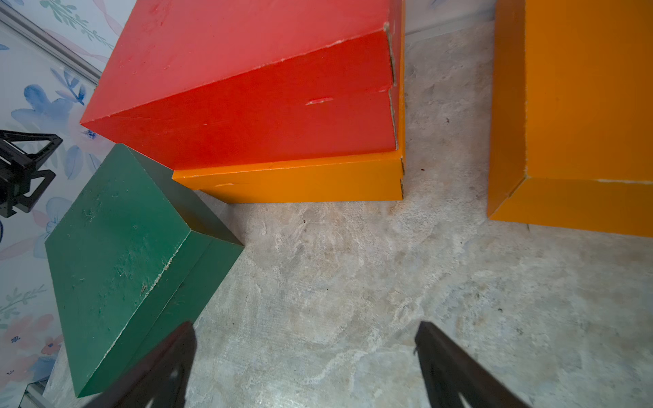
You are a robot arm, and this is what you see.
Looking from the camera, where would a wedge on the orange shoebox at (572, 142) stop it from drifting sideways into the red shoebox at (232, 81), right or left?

Left

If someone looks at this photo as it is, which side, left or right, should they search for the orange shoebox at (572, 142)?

Right

